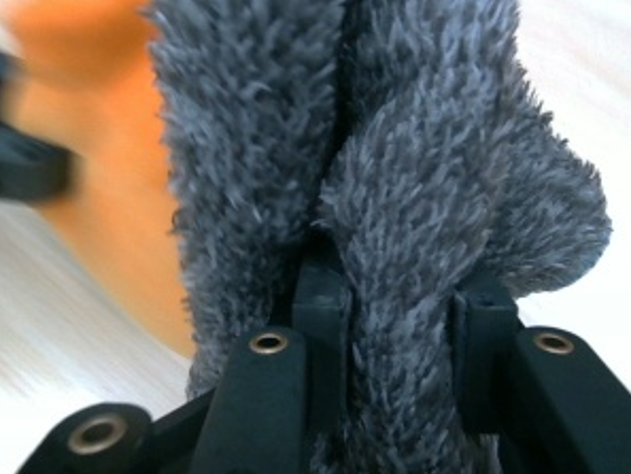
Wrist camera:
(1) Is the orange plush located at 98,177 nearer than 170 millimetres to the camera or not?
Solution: yes
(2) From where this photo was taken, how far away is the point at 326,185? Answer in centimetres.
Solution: about 7.9 centimetres
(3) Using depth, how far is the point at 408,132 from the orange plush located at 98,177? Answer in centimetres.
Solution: about 8.6 centimetres
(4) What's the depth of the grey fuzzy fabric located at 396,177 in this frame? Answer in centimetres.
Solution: about 7.1 centimetres
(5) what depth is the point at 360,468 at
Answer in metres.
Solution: about 0.075 metres
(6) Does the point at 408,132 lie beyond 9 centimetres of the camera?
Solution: no
